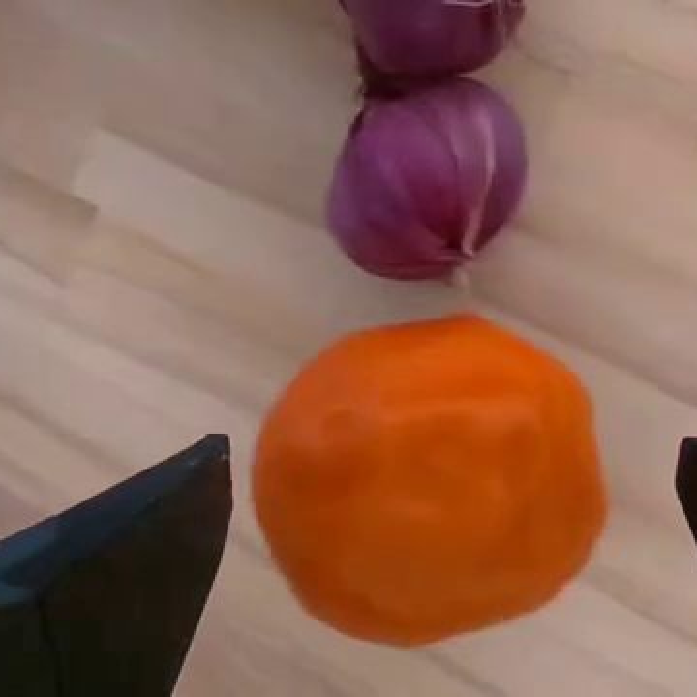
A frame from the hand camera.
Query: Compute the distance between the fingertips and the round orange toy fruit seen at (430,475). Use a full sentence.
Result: The Euclidean distance from the gripper fingertips to the round orange toy fruit seen at (430,475) is 0.7 cm.
